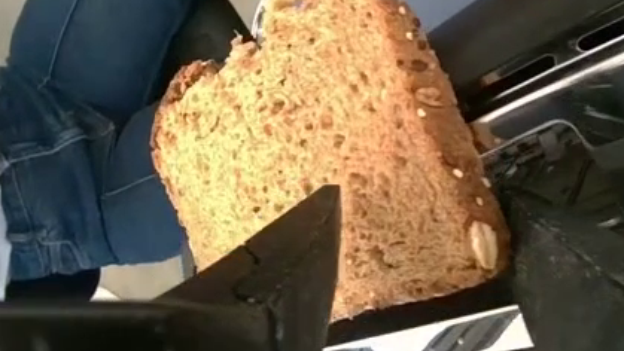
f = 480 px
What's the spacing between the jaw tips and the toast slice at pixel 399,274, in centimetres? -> I'd put it at 2.0 cm.
